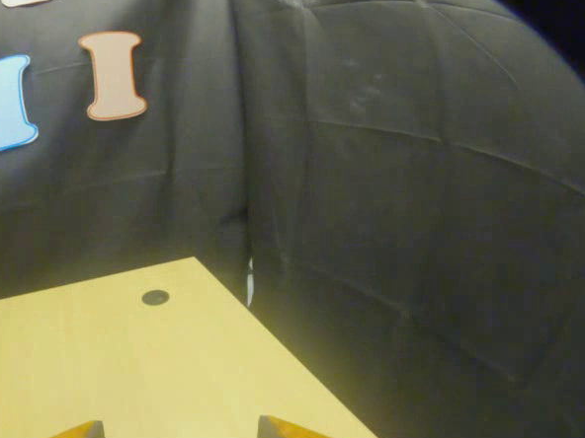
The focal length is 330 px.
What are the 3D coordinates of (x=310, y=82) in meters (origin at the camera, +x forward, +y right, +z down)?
(0.780, 0.081, -0.409)

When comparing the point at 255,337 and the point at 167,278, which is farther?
the point at 167,278

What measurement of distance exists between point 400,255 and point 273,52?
2.295 ft

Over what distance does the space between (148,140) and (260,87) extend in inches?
14.61

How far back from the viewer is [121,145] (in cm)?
74.1

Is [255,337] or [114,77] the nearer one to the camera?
[255,337]

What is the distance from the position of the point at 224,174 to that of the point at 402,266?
1.876ft

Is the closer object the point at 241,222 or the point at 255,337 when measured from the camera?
the point at 255,337

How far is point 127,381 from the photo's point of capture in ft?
1.031

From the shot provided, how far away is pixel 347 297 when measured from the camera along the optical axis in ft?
2.553

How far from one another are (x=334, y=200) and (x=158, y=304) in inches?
19.46

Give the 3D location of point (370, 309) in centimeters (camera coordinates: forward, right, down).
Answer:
(73.9, 20.1, 23.3)

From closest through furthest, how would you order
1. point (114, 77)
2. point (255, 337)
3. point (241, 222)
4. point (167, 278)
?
point (255, 337), point (167, 278), point (114, 77), point (241, 222)

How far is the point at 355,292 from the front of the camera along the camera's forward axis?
0.764m

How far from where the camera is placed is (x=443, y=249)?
626 millimetres

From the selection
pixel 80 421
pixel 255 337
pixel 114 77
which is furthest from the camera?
pixel 114 77

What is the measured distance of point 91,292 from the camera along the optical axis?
0.504 m

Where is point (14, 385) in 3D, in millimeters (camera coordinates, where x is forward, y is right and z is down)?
(243, -358, 247)

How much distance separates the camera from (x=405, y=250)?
0.682 m

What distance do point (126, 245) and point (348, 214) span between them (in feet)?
1.908

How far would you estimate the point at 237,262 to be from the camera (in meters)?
0.985

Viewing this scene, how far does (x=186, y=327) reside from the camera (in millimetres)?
449

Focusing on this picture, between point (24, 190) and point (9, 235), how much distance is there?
0.137m
